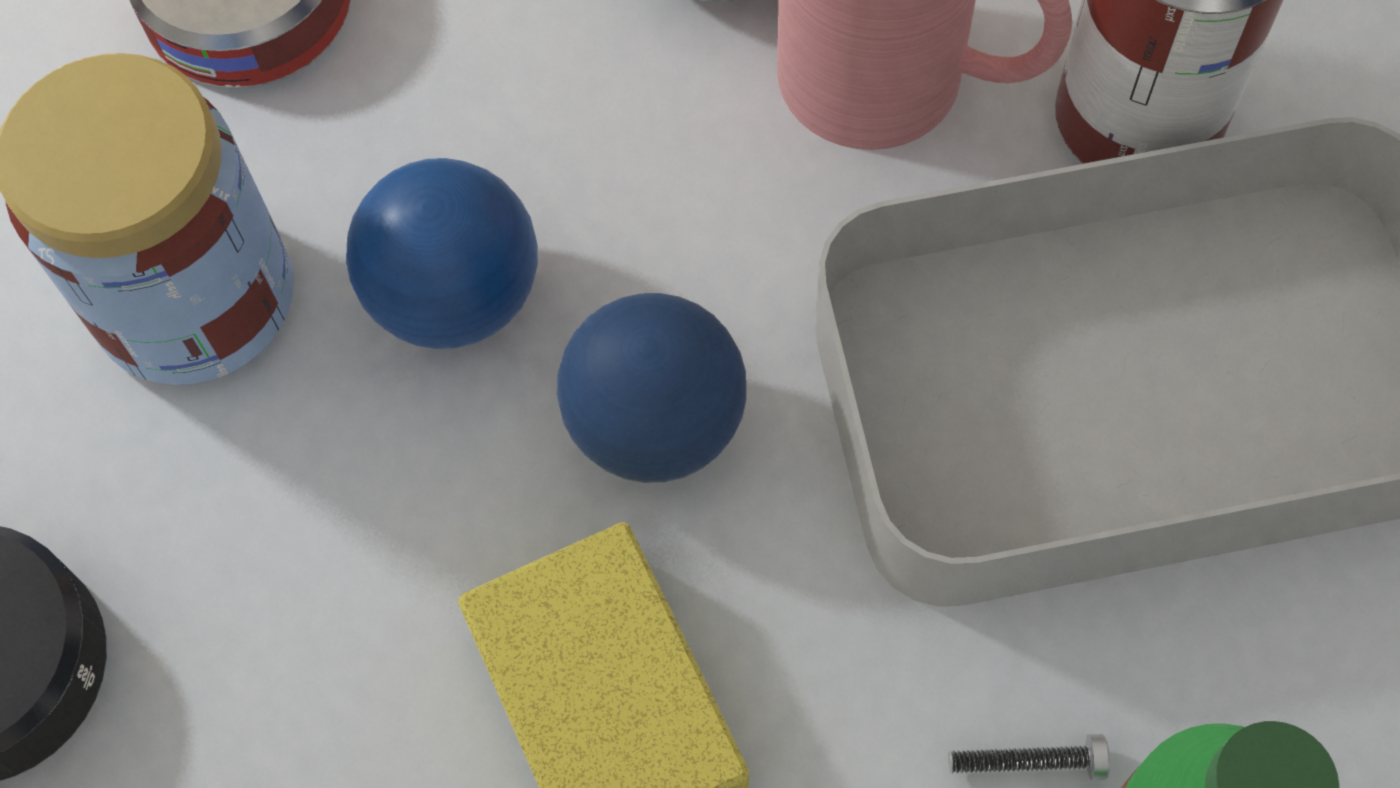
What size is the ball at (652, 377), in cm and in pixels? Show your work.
True size ~ 6.5 cm
Edge pixels: (652, 293), (652, 482)
Size in pixels = 482 - 293 = 189 px
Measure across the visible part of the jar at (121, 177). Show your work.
True size ~ 12.6 cm
Edge pixels: (45, 75), (253, 356)
Size in pixels = sqrt((253 - 45)**2 + (356 - 75)**2) = 350 px
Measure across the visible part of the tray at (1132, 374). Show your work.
True size ~ 14.6 cm
Edge pixels: (1093, 162), (1168, 564)
Size in pixels = sqrt((1168 - 1093)**2 + (564 - 162)**2) = 409 px
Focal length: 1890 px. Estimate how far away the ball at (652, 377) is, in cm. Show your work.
Distance = focal length * true size / size in pixels = 1890 * 6.5 / 189 = 65.0 cm
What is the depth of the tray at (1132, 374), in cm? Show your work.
Distance = focal length * true size / size in pixels = 1890 * 14.6 / 409 = 67.5 cm
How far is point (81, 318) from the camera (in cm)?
67.1
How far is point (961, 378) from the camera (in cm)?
69.6
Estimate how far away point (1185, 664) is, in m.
0.654
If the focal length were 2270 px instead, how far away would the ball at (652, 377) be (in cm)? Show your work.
Distance = focal length * true size / size in pixels = 2270 * 6.5 / 189 = 78.1 cm
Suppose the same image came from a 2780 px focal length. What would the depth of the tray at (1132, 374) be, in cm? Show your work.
Distance = focal length * true size / size in pixels = 2780 * 14.6 / 409 = 99.2 cm
